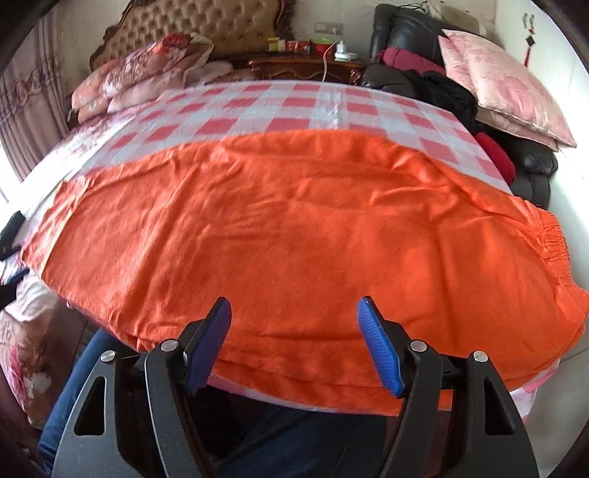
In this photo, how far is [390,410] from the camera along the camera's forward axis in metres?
0.105

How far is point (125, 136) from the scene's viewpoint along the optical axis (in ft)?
1.134

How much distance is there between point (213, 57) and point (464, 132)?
161.6cm

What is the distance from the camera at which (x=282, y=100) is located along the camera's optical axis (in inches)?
14.42

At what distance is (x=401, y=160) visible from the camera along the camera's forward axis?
199 mm

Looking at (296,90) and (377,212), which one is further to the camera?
(296,90)

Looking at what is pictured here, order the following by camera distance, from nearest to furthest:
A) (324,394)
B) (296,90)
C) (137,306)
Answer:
1. (324,394)
2. (137,306)
3. (296,90)

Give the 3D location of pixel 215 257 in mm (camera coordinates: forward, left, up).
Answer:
(164, 62, -9)

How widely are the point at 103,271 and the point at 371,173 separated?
27.2 centimetres

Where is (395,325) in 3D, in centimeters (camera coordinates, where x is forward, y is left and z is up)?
(8.5, -4.2, -3.4)

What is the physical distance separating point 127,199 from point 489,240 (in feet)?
1.269

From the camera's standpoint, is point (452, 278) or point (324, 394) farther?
point (452, 278)

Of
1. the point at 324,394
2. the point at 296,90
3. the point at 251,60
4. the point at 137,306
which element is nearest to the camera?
the point at 324,394

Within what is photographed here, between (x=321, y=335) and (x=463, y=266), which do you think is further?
(x=463, y=266)

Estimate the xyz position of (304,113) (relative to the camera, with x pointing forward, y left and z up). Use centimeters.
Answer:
(32.4, -1.2, 21.1)

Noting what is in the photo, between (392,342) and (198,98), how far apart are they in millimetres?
583

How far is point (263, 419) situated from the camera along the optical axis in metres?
0.199

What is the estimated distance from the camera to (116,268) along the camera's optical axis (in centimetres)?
15.5

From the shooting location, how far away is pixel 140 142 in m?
0.308

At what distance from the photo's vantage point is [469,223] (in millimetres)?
180

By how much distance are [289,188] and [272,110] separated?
223 mm

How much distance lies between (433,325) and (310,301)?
0.088m

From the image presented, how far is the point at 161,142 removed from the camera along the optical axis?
294 millimetres
